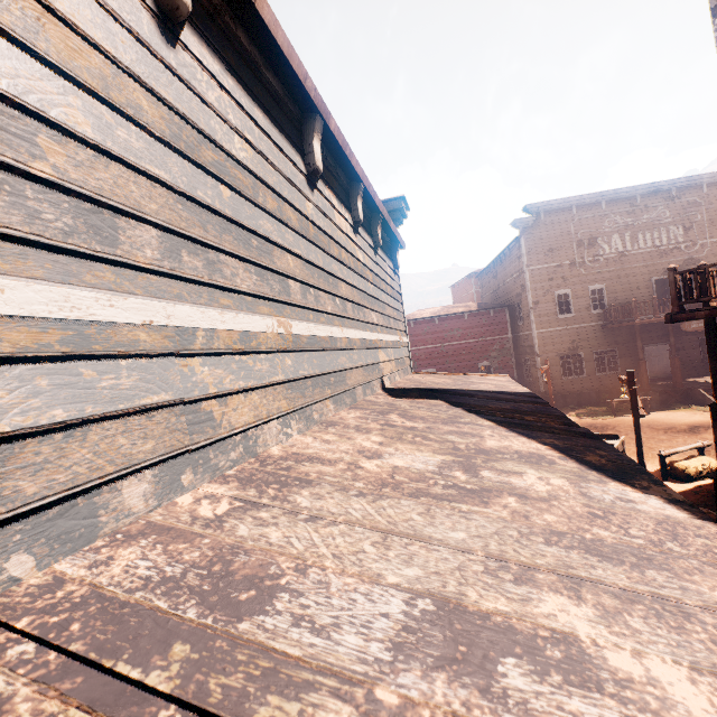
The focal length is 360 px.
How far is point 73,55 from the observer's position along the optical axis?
50.9 inches

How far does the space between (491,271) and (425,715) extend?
32.3 m

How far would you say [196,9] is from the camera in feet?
6.73

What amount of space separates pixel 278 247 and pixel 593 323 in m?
24.8

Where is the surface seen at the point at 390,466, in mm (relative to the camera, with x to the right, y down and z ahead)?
(182, 618, 2049)

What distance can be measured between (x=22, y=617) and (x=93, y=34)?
1.95 m

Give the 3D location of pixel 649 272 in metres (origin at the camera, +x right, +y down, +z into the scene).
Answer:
(17.70, -5.22, 21.83)

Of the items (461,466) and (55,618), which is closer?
(55,618)

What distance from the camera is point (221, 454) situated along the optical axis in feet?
5.82

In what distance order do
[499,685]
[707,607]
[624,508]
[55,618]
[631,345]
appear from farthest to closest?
[631,345] → [624,508] → [707,607] → [55,618] → [499,685]

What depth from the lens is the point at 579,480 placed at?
7.00 feet

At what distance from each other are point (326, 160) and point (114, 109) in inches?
116

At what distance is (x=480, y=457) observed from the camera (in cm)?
241

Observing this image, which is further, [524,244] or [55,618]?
[524,244]

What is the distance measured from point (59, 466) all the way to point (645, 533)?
219cm

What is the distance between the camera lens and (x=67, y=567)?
3.35 ft

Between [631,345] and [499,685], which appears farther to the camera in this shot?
[631,345]

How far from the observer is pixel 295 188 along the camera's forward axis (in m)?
3.12

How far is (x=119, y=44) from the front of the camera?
150 cm

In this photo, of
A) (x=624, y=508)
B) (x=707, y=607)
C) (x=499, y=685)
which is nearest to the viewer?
(x=499, y=685)

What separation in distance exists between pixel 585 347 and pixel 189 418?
1003 inches

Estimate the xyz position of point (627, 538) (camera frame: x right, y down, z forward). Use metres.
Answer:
(1.10, 0.73, 1.46)

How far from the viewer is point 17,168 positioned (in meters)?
1.07
